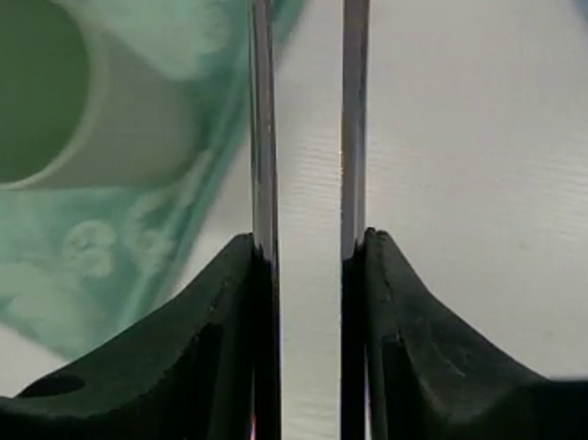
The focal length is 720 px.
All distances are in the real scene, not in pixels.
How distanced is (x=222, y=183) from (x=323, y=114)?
0.067 m

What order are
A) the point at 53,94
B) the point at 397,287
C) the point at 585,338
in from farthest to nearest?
1. the point at 53,94
2. the point at 585,338
3. the point at 397,287

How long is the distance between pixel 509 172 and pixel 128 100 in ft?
0.602

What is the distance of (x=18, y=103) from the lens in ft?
1.118

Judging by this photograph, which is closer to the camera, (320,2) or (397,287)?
(397,287)

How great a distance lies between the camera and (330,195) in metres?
0.374

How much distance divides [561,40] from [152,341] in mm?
309

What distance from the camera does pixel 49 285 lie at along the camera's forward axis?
1.364 feet

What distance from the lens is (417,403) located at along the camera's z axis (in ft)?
0.213

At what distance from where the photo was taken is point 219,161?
1.271ft

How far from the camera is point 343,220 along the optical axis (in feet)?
1.187

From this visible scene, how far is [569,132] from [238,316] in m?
0.276

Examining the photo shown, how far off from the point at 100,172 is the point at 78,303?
0.118 m

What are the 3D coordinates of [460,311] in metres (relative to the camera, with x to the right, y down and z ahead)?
(0.082, 0.044, 0.352)

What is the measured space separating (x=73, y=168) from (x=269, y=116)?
12.4 centimetres

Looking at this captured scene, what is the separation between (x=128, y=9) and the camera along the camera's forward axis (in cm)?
40.9

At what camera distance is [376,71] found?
1.207 feet

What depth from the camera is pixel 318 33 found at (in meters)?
0.378

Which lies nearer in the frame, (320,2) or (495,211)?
(495,211)

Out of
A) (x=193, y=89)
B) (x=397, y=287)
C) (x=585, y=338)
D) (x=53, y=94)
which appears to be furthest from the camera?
(x=193, y=89)

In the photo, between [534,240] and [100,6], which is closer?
[534,240]

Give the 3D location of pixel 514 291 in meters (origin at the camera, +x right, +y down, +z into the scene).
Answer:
(0.107, 0.034, 0.345)

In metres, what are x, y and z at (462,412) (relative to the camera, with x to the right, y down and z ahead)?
(0.009, 0.011, 0.040)
